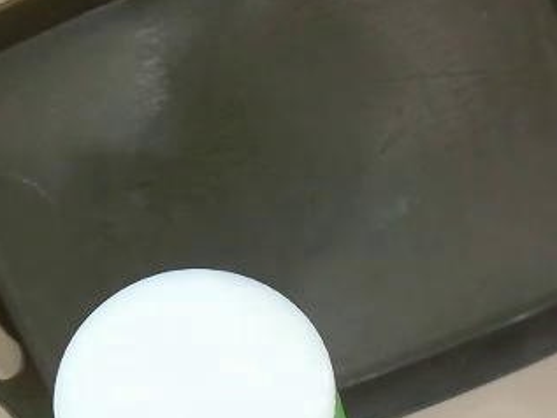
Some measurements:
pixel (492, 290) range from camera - 367 mm
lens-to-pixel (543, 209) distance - 359 mm
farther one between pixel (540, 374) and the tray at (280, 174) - pixel (540, 374)
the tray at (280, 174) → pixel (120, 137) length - 86 mm
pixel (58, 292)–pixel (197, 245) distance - 83 mm
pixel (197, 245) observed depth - 341 mm
